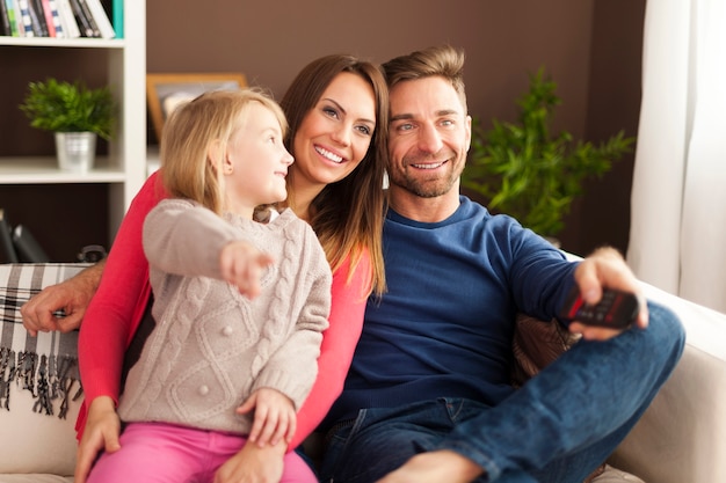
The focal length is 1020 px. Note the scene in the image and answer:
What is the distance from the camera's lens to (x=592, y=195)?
3.79m

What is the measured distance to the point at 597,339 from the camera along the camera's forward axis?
1.49 m

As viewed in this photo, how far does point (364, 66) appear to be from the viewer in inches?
74.6

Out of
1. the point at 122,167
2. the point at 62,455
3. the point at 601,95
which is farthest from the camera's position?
the point at 601,95

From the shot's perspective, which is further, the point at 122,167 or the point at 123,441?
the point at 122,167

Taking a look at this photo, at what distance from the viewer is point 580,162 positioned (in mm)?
3373

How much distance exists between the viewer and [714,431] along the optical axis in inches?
63.6

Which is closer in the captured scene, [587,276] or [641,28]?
[587,276]

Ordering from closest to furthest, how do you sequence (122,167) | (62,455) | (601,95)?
(62,455)
(122,167)
(601,95)

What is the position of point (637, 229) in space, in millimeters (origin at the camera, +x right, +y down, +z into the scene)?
(834, -35, 3109)

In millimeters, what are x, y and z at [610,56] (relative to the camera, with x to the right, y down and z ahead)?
(881, -661, 3643)

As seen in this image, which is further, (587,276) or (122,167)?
(122,167)

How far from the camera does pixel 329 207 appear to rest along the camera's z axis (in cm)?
192

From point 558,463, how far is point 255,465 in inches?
18.9

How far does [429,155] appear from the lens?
199 cm

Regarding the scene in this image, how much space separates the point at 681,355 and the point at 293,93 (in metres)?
0.84

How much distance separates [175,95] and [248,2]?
0.45 meters

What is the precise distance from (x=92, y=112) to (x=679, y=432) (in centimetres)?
194

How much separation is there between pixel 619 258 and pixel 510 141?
1.88 meters

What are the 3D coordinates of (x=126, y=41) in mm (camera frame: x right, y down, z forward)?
(-667, -567, 2891)

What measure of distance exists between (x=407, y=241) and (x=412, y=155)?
0.18 m

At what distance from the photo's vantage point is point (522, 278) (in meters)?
1.86

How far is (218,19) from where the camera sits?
3371mm
